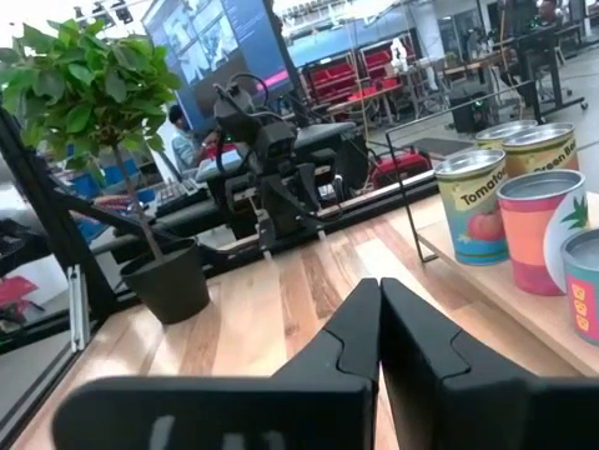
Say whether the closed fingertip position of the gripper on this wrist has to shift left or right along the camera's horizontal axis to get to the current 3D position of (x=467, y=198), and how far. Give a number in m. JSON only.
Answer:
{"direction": "right", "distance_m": 0.133}

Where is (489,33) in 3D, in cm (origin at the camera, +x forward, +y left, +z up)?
(413.3, -203.0, 204.5)

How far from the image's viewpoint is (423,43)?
13.916ft

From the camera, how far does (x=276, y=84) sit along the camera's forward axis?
1109 millimetres

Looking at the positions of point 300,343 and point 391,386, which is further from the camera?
point 300,343

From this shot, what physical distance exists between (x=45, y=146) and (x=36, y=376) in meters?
0.338

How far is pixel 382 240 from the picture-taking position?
0.629 m

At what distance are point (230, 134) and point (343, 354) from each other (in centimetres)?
60.9

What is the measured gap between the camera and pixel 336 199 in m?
0.807

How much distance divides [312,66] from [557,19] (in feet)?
8.832

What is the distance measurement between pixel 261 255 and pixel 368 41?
4.084 metres

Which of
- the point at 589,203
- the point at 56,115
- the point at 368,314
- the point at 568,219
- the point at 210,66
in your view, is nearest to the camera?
the point at 368,314

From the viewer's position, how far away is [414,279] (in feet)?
1.589

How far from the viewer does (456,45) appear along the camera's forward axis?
422.9 centimetres

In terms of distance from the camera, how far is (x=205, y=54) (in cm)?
134.3

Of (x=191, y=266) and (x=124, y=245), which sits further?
(x=124, y=245)

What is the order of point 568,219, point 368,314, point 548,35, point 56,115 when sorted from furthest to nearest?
point 548,35, point 56,115, point 568,219, point 368,314

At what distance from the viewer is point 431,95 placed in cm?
433.3

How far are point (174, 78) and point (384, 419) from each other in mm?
529

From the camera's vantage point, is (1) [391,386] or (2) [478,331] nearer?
(1) [391,386]

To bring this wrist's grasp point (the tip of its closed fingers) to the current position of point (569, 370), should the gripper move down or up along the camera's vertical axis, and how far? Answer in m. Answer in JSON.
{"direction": "down", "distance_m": 0.089}

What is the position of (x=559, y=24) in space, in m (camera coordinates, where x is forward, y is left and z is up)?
(4.174, -2.859, 2.208)

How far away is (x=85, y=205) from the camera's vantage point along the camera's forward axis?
0.767 metres

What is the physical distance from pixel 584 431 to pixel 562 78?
5.838 meters

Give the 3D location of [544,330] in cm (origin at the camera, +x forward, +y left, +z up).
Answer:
(26.7, -17.2, -7.4)

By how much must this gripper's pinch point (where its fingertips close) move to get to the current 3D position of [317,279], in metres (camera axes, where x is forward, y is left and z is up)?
(0.475, -0.006, -0.058)

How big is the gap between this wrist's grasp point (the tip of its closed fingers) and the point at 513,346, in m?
0.280
